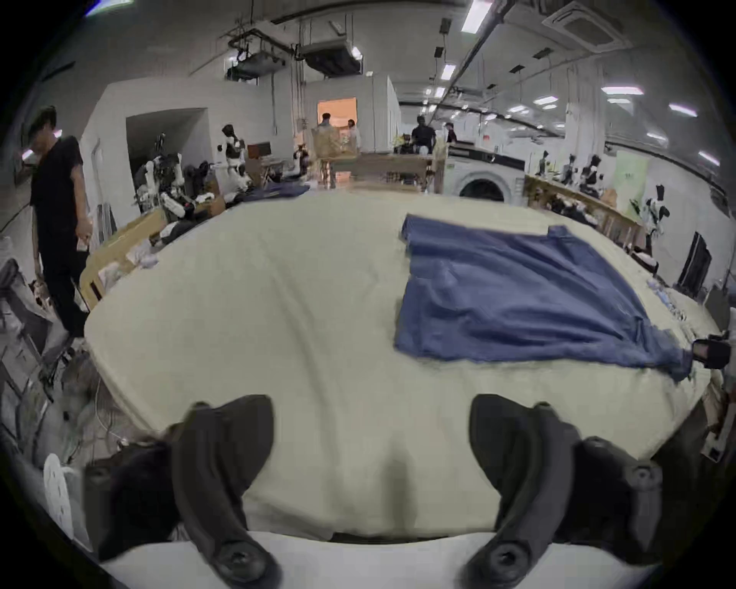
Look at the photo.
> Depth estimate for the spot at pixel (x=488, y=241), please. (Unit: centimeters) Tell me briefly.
That's 40.6 cm.
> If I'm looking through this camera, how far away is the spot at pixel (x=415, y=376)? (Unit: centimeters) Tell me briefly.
Depth: 20.0 cm.
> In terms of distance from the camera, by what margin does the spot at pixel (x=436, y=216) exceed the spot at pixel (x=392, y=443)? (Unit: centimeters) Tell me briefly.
by 48.0 cm
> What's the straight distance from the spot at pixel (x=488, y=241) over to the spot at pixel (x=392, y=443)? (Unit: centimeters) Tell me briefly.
Estimated: 41.8 cm.
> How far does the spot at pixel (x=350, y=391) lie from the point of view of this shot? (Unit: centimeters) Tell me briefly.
18.8 cm.
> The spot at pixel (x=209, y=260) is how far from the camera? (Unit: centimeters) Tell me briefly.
Roughly 41.3 cm.
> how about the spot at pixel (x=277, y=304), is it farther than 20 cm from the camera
Yes.
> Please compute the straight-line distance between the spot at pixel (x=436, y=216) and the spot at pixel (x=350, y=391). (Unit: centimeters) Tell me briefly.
Roughly 59.7 cm in a straight line.
